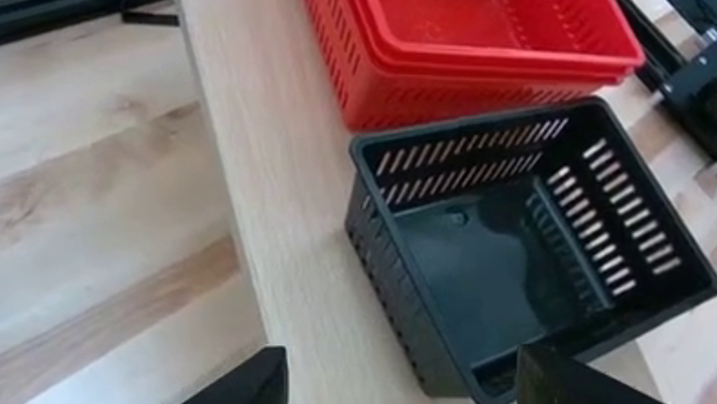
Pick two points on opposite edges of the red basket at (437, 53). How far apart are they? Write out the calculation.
Actual size ≈ 16.0 cm
Edge pixels: (317, 32), (628, 32)
Size in pixels = 628 - 317 = 311 px
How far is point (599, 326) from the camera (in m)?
0.29
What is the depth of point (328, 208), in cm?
27.4
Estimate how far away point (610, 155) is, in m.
0.29
